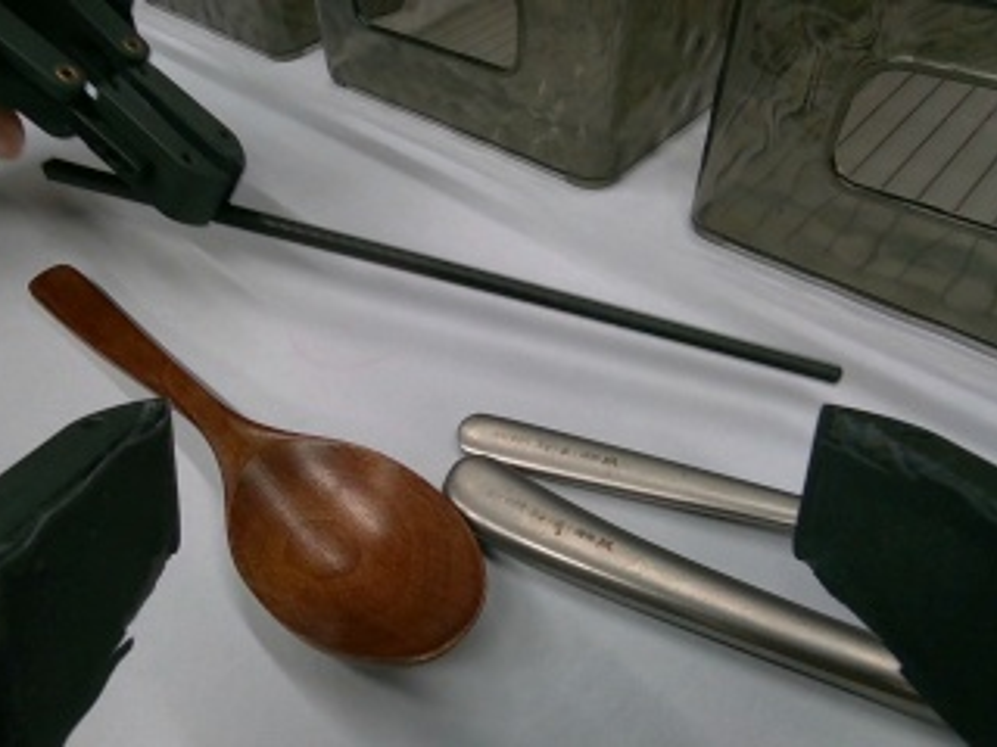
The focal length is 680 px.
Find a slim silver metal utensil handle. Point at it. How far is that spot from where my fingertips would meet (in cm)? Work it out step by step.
Where the fingertips would meet: pixel (470, 413), depth ≈ 11.2 cm
Slim silver metal utensil handle: pixel (524, 521), depth ≈ 14.4 cm
Ahead = object depth - fingertip depth = 14.4 - 11.2 = 3.2 cm
Right of the fingertips ≈ 1.4 cm
Down from the fingertips ≈ 2.5 cm
Straight-line distance = sqrt(ahead^2 + right^2 + down^2) = sqrt(3.2^2 + 1.4^2 + 2.5^2) = 4.3 cm
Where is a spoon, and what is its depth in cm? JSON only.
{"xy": [356, 552], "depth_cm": 12.6}
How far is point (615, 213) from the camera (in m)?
0.217
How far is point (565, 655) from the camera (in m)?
0.129
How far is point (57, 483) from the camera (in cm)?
6.1
